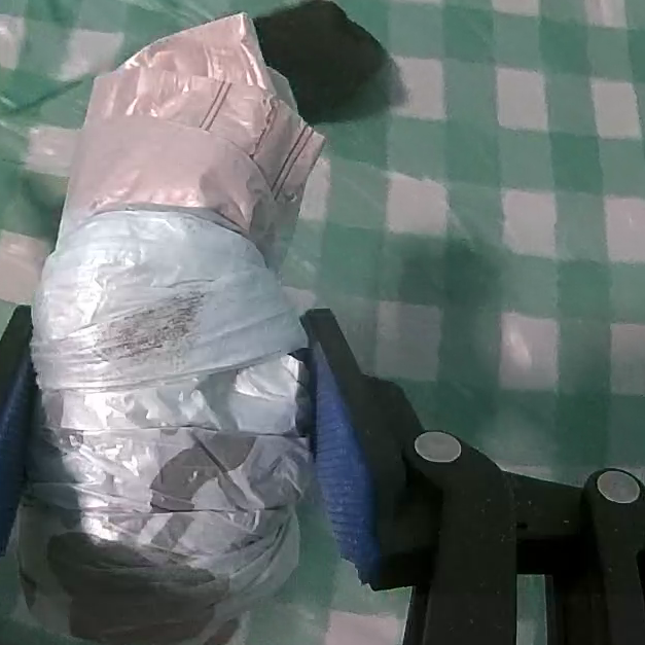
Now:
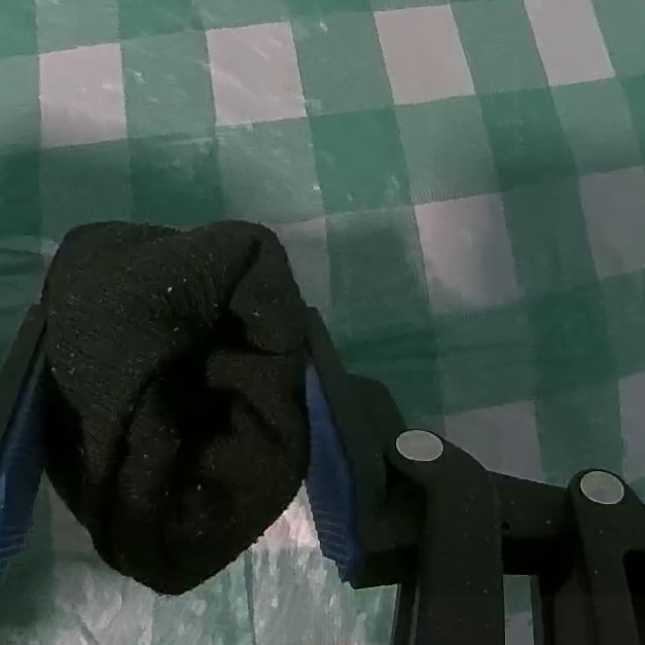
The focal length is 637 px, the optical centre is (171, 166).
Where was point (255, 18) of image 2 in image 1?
[521, 64]
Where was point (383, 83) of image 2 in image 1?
[589, 120]
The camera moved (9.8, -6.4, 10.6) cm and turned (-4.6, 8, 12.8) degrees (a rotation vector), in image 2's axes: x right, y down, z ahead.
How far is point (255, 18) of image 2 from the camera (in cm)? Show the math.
Match in image 1: (521, 64)
Lens distortion: too large to triangulate
Estimated depth ≈ 21.2 cm
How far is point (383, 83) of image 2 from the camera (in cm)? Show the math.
Match in image 1: (589, 120)
Lens distortion: too large to triangulate
Estimated depth ≈ 20.1 cm
